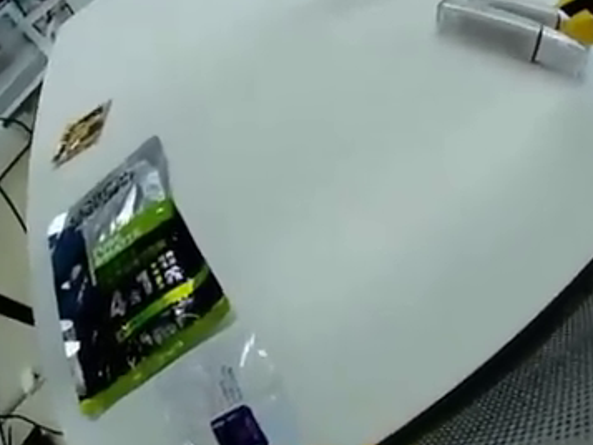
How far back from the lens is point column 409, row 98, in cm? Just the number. 21.0
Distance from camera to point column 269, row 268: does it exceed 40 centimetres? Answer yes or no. No.
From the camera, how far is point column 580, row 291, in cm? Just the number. 13.3
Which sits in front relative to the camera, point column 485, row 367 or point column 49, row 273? point column 485, row 367
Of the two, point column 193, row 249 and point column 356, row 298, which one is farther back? point column 193, row 249
